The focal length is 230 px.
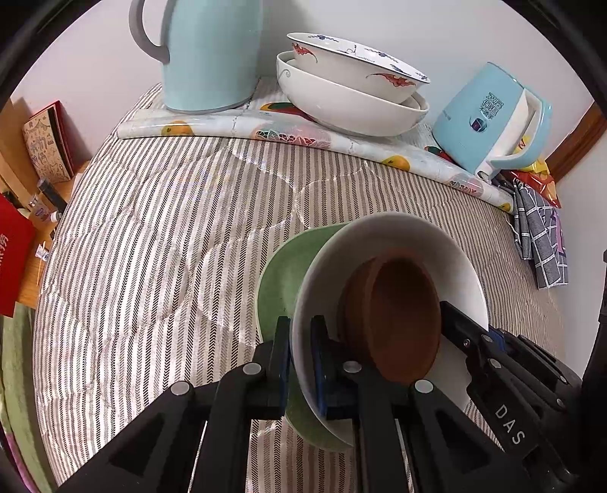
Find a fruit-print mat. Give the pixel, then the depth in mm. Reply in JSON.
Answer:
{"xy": [228, 123], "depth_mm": 197}

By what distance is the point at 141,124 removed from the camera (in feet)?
0.602

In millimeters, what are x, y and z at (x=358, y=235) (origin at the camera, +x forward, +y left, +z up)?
(111, -29, 14)

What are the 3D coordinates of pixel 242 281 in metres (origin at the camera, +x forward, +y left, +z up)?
(0.163, 0.041, -0.013)

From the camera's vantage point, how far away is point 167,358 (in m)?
0.131

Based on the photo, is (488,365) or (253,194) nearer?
(488,365)

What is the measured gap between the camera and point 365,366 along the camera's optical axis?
0.251 feet

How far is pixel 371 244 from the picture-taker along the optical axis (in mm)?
122

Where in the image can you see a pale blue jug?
(213,53)

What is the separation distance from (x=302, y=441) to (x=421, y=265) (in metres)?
0.139

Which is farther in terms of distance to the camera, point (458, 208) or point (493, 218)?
point (493, 218)

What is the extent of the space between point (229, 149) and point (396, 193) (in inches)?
7.17

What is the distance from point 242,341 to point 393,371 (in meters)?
0.097

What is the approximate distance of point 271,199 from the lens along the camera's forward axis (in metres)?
0.194

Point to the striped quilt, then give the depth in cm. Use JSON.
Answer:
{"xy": [152, 247], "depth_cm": 15.8}

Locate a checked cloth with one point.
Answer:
[539, 235]

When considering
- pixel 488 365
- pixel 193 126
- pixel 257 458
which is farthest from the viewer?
pixel 193 126

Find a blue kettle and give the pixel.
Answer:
[489, 121]

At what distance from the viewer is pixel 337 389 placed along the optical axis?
7.0 centimetres

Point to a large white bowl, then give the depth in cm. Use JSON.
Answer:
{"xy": [342, 102], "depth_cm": 17.7}

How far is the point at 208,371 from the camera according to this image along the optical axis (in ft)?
0.442

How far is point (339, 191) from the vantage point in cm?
21.3

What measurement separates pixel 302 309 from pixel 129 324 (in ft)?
0.439
